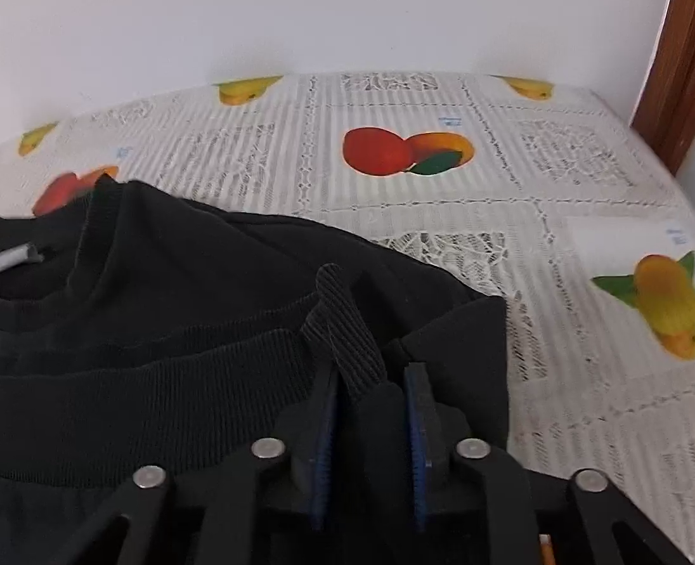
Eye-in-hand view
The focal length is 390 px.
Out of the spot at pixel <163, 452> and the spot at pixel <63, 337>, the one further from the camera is the spot at pixel <63, 337>.
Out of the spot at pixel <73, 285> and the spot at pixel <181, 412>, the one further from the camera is the spot at pixel <73, 285>.
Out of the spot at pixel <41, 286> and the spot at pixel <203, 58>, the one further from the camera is the spot at pixel <203, 58>.
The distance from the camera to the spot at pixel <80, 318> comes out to 15.6 centimetres.
